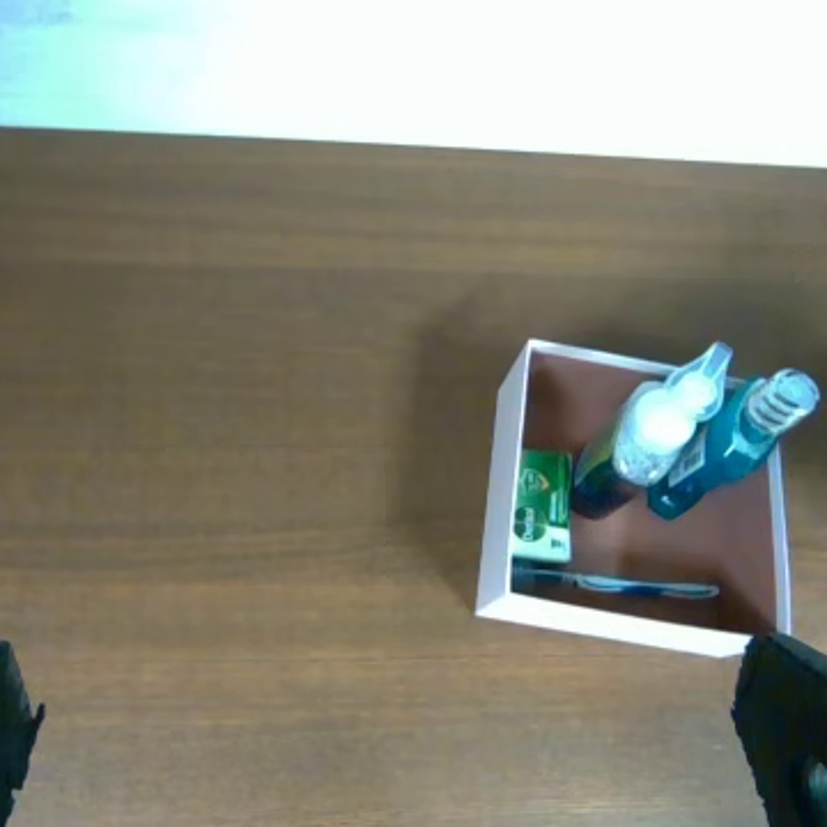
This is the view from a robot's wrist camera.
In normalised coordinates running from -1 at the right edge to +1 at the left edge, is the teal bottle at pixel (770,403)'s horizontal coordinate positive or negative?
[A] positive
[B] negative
[B]
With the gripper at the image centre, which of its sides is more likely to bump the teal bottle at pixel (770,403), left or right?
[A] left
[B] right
[B]
